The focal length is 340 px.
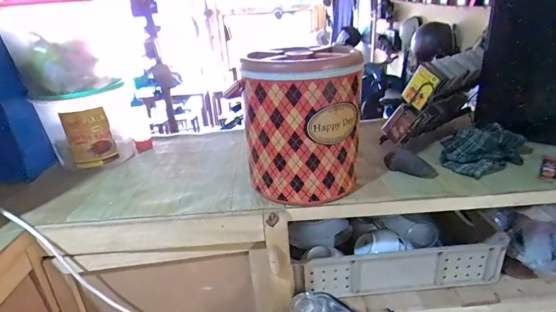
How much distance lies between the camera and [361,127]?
1.149 m

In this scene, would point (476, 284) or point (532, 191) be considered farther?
point (476, 284)

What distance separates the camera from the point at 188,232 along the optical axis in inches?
30.78

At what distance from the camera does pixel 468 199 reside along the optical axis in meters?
0.779

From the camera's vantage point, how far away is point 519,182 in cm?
82.4

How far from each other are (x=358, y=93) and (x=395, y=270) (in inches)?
19.92

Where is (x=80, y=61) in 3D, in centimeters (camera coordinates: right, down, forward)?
(-54.0, -25.8, 94.2)

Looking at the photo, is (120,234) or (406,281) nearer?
(120,234)

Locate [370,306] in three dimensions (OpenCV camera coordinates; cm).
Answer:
(24.7, 40.2, 92.0)

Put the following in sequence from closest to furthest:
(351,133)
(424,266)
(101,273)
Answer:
(351,133) → (101,273) → (424,266)

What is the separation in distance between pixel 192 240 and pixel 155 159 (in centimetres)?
40.0

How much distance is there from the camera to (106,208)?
0.823 m

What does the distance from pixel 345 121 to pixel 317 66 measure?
12.9 centimetres

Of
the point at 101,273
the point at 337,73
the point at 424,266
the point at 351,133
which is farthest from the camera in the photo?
the point at 424,266

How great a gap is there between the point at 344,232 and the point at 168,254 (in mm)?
558

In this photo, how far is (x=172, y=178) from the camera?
0.930 metres

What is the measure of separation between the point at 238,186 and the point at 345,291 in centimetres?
41.5

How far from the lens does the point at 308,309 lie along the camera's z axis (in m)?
0.746

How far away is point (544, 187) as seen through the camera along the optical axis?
2.597ft

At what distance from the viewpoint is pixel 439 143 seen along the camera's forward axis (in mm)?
962

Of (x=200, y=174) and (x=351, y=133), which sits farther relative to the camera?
(x=200, y=174)

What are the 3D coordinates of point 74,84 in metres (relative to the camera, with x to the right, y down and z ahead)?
(-0.555, -0.196, 0.939)

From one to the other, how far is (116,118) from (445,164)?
38.97 inches
